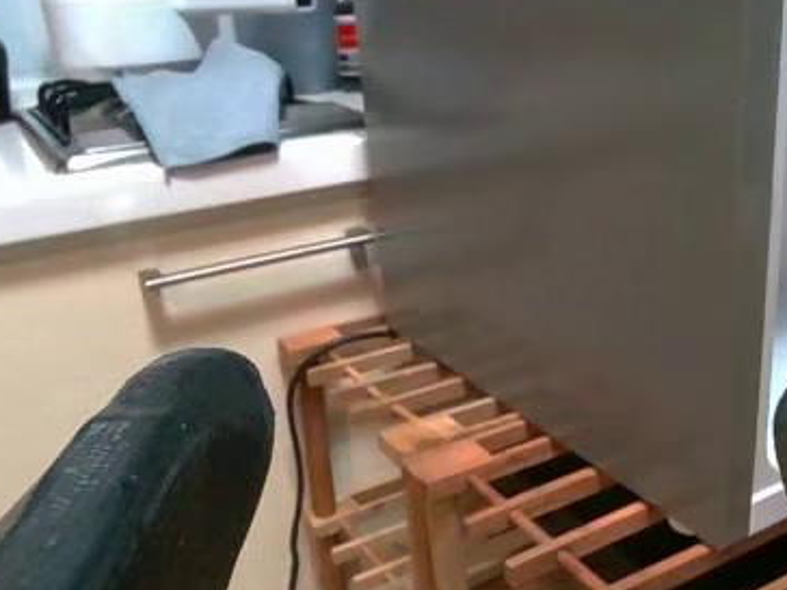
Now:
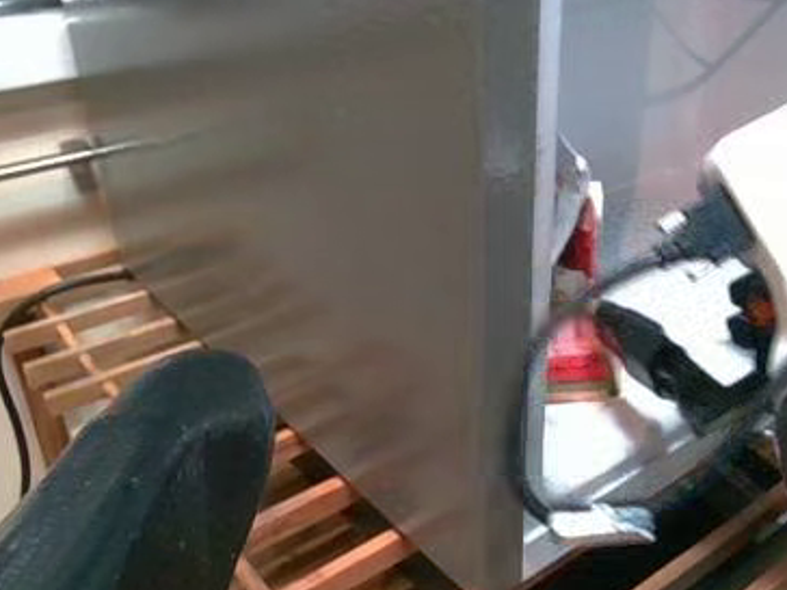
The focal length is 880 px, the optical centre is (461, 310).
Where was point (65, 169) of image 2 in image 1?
[347, 250]
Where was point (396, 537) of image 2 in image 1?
[642, 507]
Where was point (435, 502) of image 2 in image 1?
[682, 468]
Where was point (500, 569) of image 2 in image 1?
[734, 521]
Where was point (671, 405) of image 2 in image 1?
out of view
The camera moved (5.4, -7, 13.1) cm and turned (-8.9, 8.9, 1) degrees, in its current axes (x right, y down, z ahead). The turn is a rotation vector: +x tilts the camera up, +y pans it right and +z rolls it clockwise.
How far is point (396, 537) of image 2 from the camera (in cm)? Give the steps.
In image 1: (642, 507)
Lens distortion: small
With the camera's turn undone = (642, 507) rotated by (8.9, -8.9, -1) degrees = (502, 363)
Parallax in y = 363 - 537 = -174 px
Pixels from centre = 363 - 310 = 53 px
Depth = (focal length · move down - pixels from centre · move ahead) / parallax = (880 · (-7) - 53 · 13.1) / (-174) = (-6160 - 694.3) / (-174) = -6854.3 / (-174) = 39.4 cm
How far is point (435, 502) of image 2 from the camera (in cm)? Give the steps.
In image 1: (682, 468)
Lens distortion: small
With the camera's turn undone = (682, 468) rotated by (8.9, -8.9, -1) degrees = (540, 325)
Parallax in y = 325 - 502 = -177 px
Pixels from centre = 325 - 310 = 15 px
Depth = (focal length · move down - pixels from centre · move ahead) / parallax = (880 · (-7) - 15 · 13.1) / (-177) = (-6160 - 196.5) / (-177) = -6356.5 / (-177) = 35.9 cm
